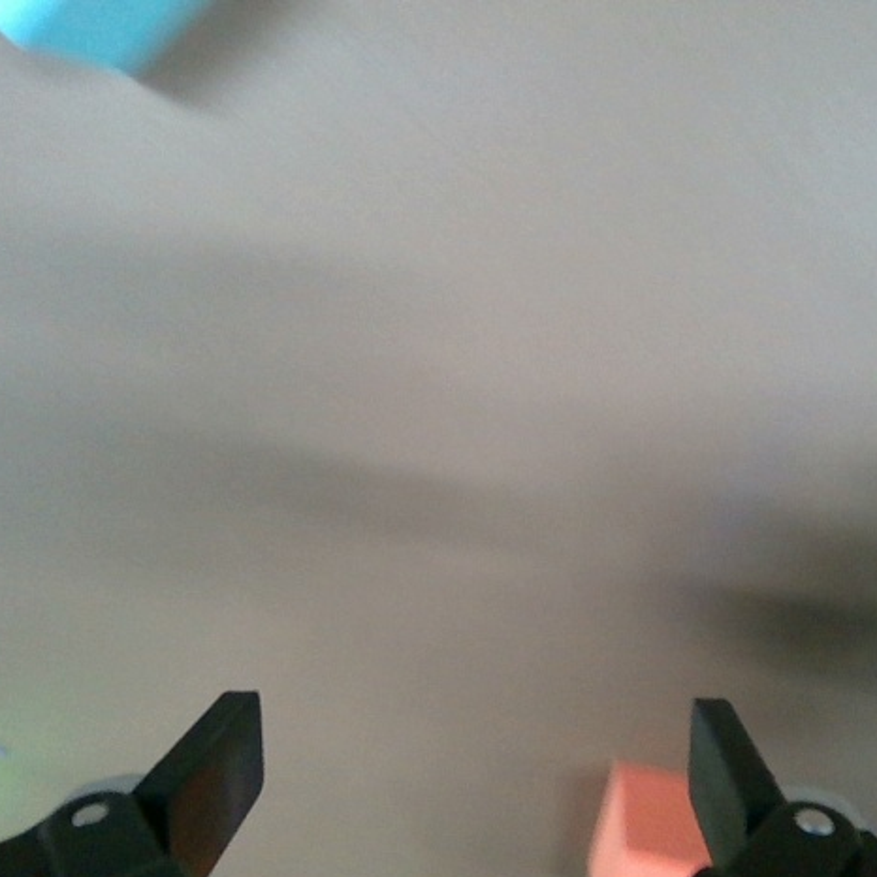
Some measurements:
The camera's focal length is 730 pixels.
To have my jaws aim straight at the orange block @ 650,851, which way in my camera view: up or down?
down
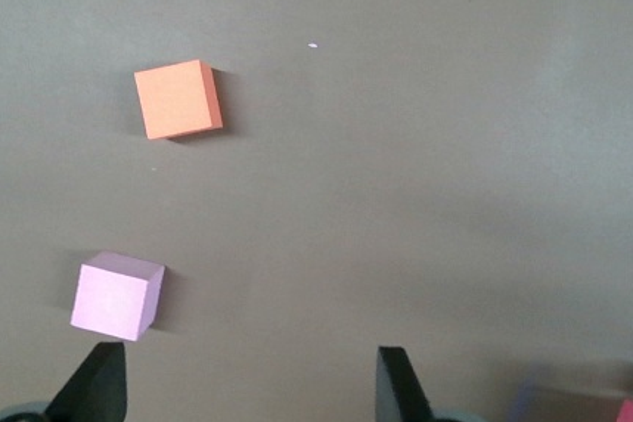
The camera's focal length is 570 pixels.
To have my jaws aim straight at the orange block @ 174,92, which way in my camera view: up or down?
up
